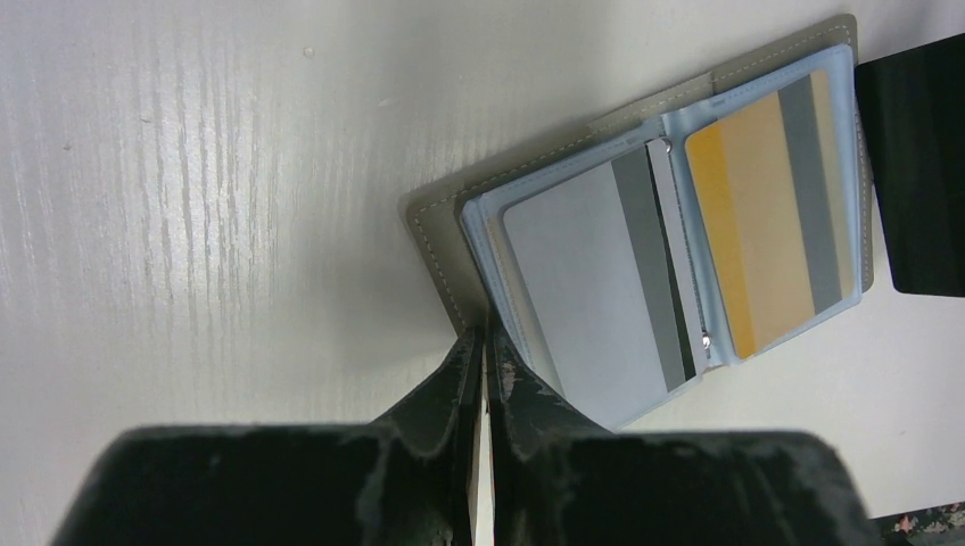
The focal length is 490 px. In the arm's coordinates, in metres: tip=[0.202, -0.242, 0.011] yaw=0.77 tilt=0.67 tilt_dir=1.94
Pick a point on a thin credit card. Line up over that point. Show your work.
Thin credit card: pixel (761, 156)
Spot straight below the gripper: (479, 330)
Gap right in the image ≈ 0.089 m
Gap up in the image ≈ 0.052 m
Image right, in the arm's axes = (cos(yaw), sin(yaw)) = (cos(0.77), sin(0.77)) = (0.718, 0.696)
Image up, in the arm's axes = (-sin(yaw), cos(yaw)) = (-0.696, 0.718)
Move = gap right × image right + gap up × image up = 0.089 × (0.718, 0.696) + 0.052 × (-0.696, 0.718) = (0.028, 0.099) m
Target = tip + move = (0.202, -0.242) + (0.028, 0.099) = (0.230, -0.143) m
Distance to move = √(0.028² + 0.099²) = 0.103 m
Lined up already (within 0.02 m)? 0.103 ≥ 0.02, so no
